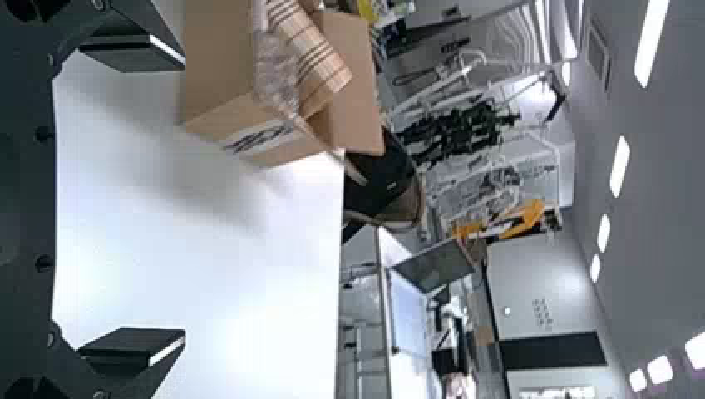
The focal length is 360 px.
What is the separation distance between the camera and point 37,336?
0.287 feet

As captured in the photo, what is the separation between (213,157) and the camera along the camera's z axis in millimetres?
408

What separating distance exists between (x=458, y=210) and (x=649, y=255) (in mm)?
2542

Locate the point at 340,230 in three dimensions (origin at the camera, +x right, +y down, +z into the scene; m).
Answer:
(-0.032, 0.058, 0.646)

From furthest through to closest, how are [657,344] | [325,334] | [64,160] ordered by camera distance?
[657,344] → [325,334] → [64,160]

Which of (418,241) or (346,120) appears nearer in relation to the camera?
(346,120)

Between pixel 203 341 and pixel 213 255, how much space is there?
0.084 m

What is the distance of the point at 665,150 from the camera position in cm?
371.5

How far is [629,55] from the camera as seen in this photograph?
393.1cm

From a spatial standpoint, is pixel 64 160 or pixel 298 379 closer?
pixel 64 160

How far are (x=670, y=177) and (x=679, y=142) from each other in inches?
19.38

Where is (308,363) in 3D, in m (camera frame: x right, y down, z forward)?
(-0.065, 0.216, 0.469)

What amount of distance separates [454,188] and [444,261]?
415.2cm

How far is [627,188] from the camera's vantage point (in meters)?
4.908

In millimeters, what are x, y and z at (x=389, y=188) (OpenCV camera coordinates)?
(126, -36, 1437)

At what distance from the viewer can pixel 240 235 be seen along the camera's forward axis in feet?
1.362

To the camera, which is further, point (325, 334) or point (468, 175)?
point (468, 175)

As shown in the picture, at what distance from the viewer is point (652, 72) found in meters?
3.587

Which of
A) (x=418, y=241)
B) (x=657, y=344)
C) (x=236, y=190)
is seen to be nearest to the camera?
(x=236, y=190)

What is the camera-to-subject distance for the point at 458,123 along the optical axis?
10.099 feet

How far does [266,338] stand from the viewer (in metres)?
0.410

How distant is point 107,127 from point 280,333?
0.934 feet

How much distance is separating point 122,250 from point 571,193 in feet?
28.063
